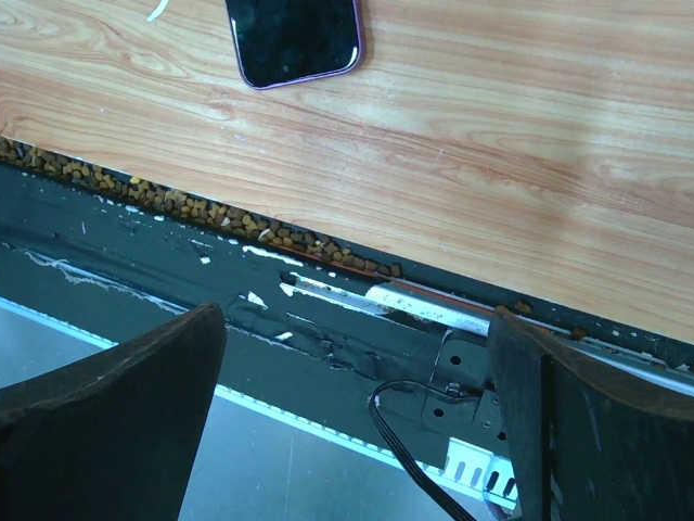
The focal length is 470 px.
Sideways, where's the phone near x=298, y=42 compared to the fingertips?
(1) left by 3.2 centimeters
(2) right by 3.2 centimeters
1
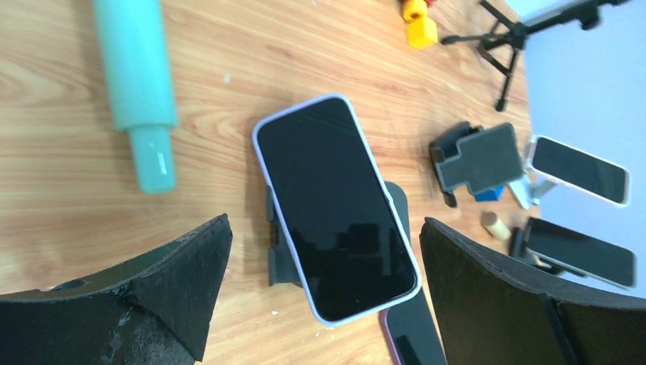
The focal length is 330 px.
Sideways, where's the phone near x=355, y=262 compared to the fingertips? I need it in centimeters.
right by 1.9 centimeters
